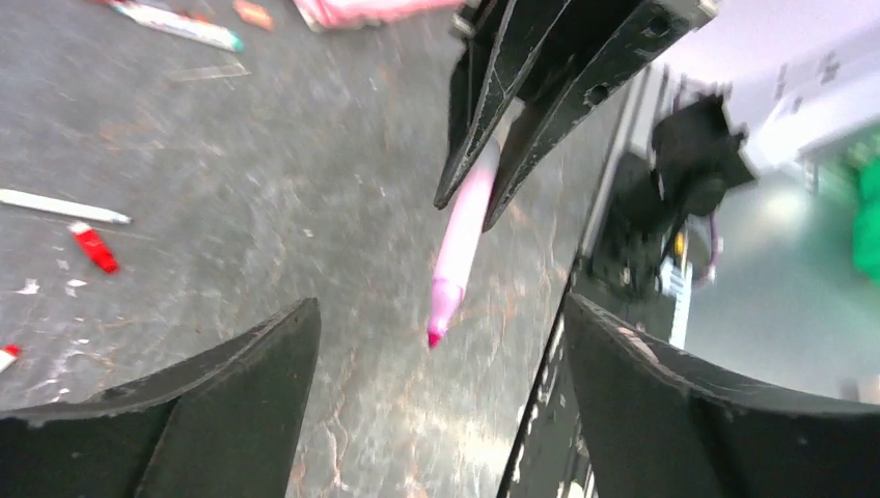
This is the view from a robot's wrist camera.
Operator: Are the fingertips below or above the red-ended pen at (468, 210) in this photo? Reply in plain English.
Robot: The fingertips appear below the red-ended pen at (468, 210) in the photo.
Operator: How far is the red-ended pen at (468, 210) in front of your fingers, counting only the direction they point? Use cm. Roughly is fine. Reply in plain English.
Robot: Roughly 6 centimeters.
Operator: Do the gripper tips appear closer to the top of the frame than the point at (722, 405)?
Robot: Yes.
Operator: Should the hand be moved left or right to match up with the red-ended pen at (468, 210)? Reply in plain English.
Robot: It's right for the red-ended pen at (468, 210).
